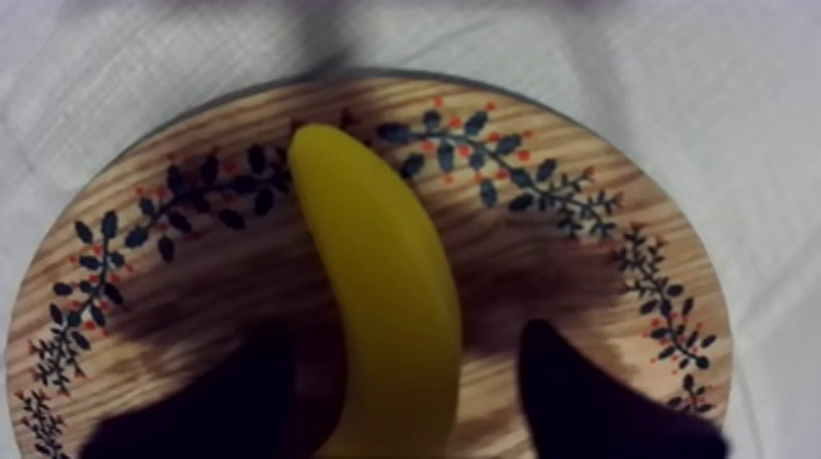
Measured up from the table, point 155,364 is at 0.0 cm.
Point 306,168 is 2.7 cm above the table.
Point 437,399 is 3.6 cm above the table.
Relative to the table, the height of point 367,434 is 3.1 cm.
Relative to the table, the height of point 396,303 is 3.6 cm.
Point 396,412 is 3.5 cm above the table.
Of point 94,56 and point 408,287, point 408,287 is higher.
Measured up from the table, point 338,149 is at 2.7 cm.
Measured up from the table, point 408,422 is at 3.6 cm.
